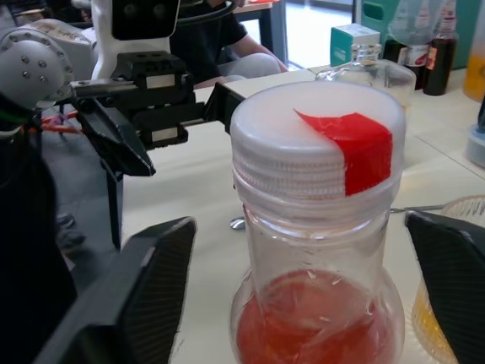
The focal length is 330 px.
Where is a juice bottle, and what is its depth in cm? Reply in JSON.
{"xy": [302, 206], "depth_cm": 6.4}
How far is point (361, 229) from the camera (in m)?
0.069
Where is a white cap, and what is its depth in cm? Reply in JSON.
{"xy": [293, 171], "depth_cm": 6.1}
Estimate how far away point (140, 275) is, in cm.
6.5
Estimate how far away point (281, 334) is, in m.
0.100
